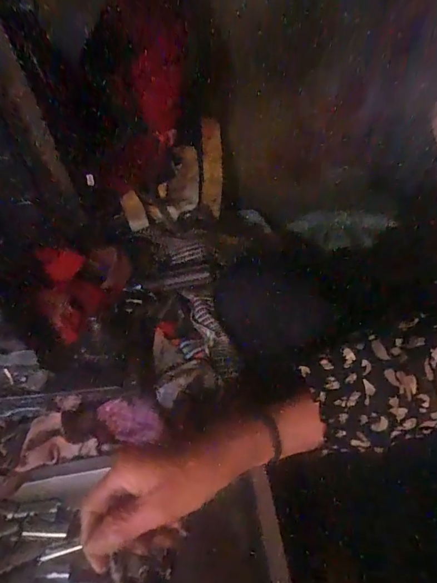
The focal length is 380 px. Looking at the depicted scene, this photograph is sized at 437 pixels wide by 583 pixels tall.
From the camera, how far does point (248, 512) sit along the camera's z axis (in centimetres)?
30.0

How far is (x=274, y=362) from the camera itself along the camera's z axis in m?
0.374

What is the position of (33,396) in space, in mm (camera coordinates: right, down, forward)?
(-169, 96, 349)

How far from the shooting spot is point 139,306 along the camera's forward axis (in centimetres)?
43.4

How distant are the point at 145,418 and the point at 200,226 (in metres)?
0.257

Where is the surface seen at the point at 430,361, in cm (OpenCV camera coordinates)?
(18.0, 5.9, 32.6)

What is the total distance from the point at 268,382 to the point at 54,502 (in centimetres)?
22.1

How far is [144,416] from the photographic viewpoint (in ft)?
1.169

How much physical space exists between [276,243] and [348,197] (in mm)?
154

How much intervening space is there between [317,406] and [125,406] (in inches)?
7.00

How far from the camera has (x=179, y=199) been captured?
1.700ft

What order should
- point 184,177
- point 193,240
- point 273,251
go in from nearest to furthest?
1. point 193,240
2. point 184,177
3. point 273,251

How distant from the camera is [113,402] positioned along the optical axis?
1.197 feet

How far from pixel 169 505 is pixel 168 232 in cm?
30.6

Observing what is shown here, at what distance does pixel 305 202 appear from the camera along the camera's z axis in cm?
65.4

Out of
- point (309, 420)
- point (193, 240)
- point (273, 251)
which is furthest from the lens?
point (273, 251)

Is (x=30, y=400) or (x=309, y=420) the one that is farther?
(x=30, y=400)

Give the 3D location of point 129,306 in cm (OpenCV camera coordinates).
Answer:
(-10.1, 1.7, 43.2)

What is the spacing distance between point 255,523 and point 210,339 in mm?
166

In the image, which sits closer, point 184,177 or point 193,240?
point 193,240

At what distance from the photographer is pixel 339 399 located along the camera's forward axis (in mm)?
308

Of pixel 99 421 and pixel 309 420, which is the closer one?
pixel 309 420

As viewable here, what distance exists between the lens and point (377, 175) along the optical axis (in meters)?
0.655
